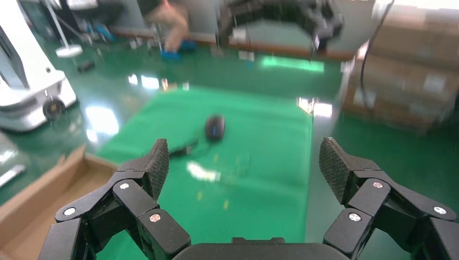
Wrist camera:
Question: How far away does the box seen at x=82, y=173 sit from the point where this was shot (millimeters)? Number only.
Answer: 604

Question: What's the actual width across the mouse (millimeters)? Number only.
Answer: 59

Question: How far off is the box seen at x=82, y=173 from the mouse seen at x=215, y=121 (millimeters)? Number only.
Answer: 388

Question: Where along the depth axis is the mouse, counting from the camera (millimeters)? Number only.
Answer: 733

